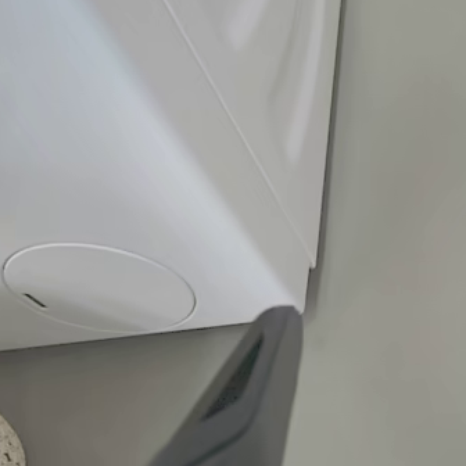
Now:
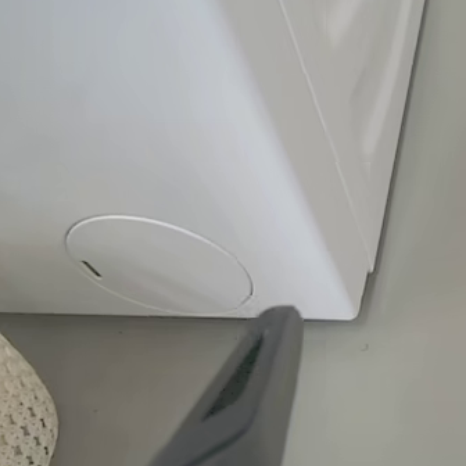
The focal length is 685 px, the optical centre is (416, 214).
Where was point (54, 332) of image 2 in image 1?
[12, 367]
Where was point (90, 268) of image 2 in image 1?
[34, 300]
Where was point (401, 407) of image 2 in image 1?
[355, 392]
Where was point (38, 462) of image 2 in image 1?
out of view
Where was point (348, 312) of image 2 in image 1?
[293, 309]
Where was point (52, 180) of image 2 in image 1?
out of view
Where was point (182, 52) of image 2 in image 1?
[75, 77]
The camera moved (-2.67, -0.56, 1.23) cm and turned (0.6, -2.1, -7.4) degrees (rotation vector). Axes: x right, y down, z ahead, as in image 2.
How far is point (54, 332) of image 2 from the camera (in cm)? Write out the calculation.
Same point in image 1: (12, 367)
Lens distortion: too large to triangulate
Depth ≈ 47.1 cm
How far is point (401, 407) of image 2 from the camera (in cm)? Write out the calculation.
Same point in image 1: (355, 392)
Lens distortion: small
Without the rotation = (355, 392) rotated by (-0.6, 2.1, 7.4) degrees = (357, 391)
Shift in x = 357 − 401 = -44 px
Pixels from centre = 357 − 416 = -59 px
Depth = (focal length × move right − pixels from centre × move ahead) / shift = (685 × (-2.67) − (-59) × 1.23) / (-44) = (-1828.95 − (-72.57)) / (-44) = -1756.38 / (-44) = 39.9 cm
